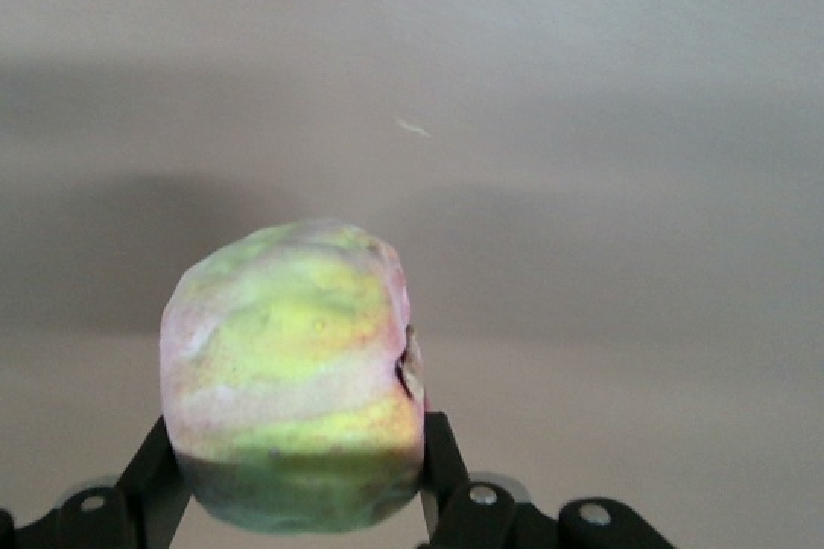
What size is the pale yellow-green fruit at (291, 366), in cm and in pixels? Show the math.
Real span ≈ 6.5 cm
Edge pixels: (286, 225), (297, 530)
Apparent span = √((297 − 286)² + (530 − 225)²) = 305 px
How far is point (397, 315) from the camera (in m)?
0.130
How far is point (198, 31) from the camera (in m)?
0.239
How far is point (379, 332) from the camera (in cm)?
12.1
